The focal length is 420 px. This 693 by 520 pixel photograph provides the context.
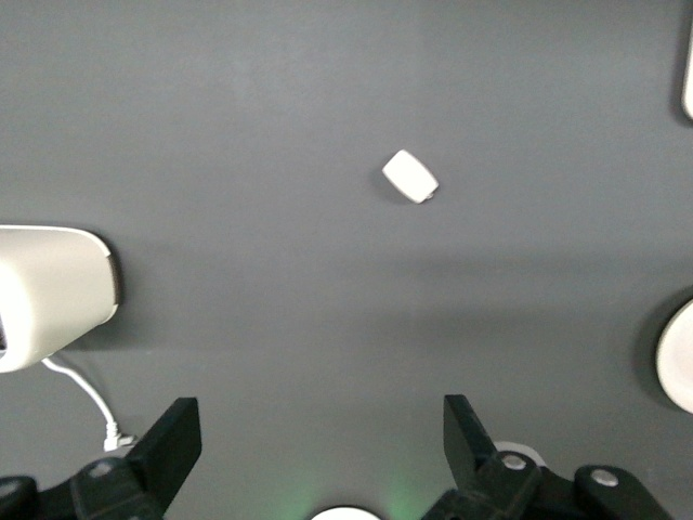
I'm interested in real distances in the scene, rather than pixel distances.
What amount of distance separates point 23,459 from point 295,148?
666mm

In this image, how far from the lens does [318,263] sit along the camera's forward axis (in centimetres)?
55.6

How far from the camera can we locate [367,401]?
0.61m

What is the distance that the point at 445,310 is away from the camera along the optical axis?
56.5cm

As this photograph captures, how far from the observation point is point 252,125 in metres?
0.51

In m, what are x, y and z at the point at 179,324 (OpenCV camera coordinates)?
(-0.241, 0.085, 0.591)

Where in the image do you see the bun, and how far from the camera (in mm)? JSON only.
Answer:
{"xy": [410, 176], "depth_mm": 489}

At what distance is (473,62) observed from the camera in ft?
1.57

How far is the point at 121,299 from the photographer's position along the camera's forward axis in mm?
585

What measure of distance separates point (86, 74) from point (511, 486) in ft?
2.01

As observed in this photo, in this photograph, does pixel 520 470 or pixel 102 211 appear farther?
pixel 102 211

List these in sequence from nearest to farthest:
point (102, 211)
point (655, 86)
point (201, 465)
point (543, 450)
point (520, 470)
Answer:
point (520, 470) < point (655, 86) < point (102, 211) < point (543, 450) < point (201, 465)

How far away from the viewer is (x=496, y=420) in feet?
1.99

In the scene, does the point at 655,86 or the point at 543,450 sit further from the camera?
the point at 543,450

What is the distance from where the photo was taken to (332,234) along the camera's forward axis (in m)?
0.55

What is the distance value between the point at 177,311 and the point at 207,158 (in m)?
0.22

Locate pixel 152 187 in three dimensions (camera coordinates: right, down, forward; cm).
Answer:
(-25.6, -9.9, 54.0)

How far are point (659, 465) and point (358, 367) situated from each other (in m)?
0.47
